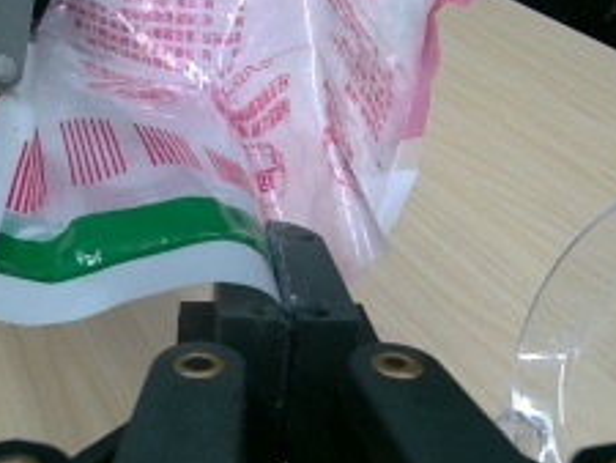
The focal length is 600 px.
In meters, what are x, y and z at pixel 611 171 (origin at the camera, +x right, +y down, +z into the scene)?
(0.200, -0.040, 0.434)

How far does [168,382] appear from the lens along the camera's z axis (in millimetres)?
68

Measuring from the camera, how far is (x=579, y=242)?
0.16 m

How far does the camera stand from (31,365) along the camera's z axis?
262 millimetres

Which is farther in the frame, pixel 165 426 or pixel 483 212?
pixel 483 212

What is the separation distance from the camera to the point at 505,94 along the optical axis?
1.608 ft

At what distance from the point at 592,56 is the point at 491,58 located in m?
0.09

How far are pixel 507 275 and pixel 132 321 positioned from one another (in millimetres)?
206

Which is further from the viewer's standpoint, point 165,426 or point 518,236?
point 518,236

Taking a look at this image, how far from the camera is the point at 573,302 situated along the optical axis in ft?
0.53

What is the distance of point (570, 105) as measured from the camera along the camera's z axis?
490mm

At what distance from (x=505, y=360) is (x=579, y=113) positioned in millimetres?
254

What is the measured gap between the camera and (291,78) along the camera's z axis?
0.15 m

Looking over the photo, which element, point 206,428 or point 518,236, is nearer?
point 206,428

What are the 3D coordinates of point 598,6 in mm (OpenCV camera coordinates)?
(792, -624, 1794)

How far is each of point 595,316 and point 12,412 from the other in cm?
22.5

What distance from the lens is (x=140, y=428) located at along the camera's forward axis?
0.198ft

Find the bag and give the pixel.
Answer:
(236, 83)
